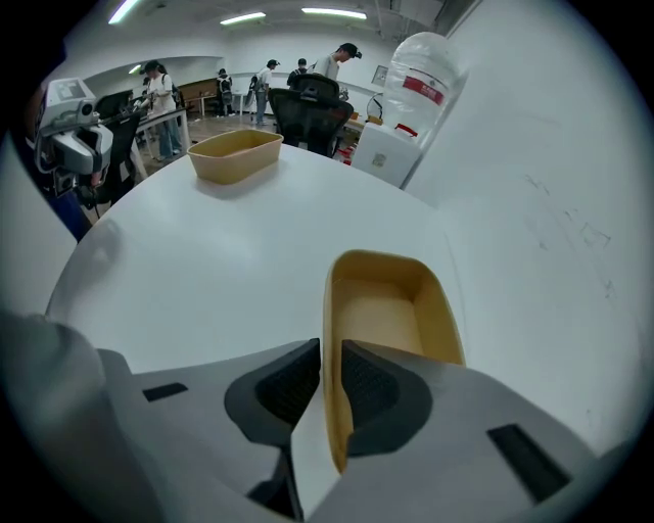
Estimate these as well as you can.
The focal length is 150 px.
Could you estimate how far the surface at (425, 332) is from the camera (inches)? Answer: 5.6in
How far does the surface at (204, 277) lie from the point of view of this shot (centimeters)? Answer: 13.2cm
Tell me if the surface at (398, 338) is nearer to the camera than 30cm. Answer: yes
